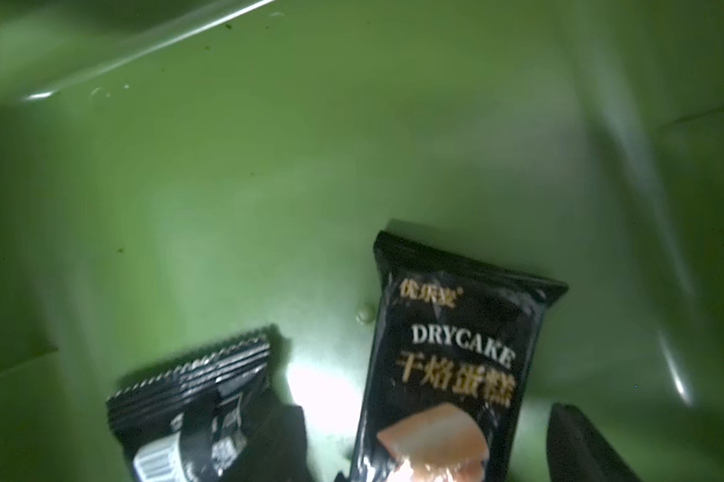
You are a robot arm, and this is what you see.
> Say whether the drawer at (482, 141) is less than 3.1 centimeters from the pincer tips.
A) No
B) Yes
A
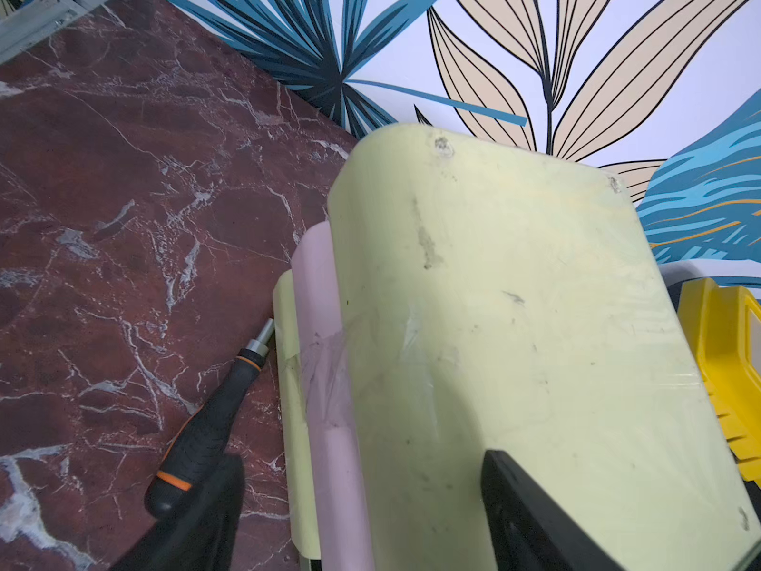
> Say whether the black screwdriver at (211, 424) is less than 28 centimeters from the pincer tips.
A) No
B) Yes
B
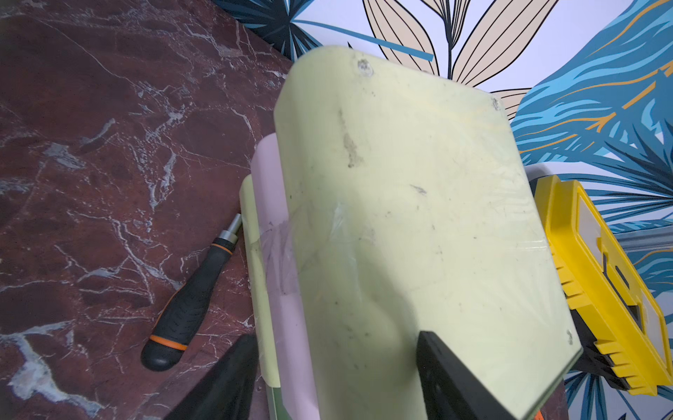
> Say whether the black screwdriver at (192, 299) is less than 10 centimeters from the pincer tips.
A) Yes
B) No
B
